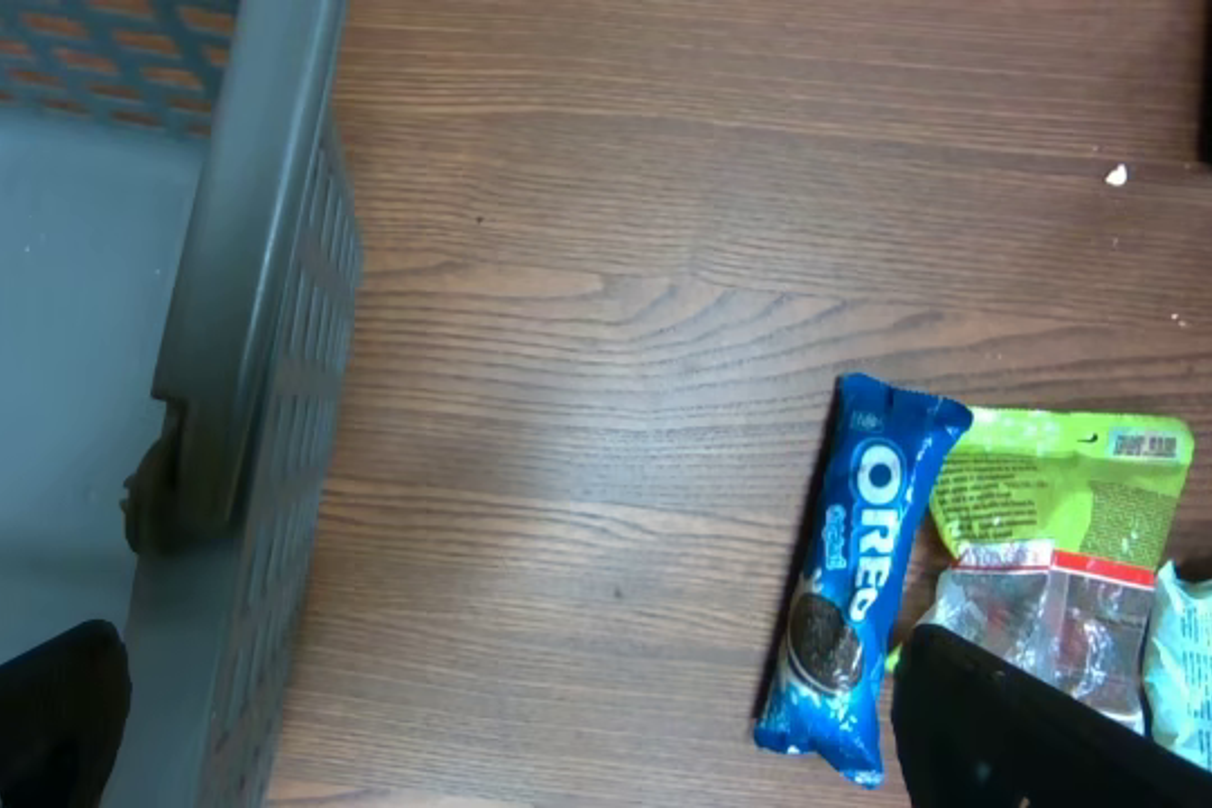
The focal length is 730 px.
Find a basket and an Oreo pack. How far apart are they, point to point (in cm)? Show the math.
Basket: at (72, 248), depth: about 38.2 cm
Oreo pack: at (898, 427), depth: about 36.4 cm
Offset in the image plane: about 43.6 cm
Depth offset = 38.2 - 36.4 = 1.8 cm
Total distance = sqrt(offset in the image plane^2 + depth offset^2) = sqrt(43.6^2 + 1.8^2) = 43.6 cm
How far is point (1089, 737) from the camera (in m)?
0.064
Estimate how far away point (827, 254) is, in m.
0.397
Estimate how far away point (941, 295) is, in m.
0.398
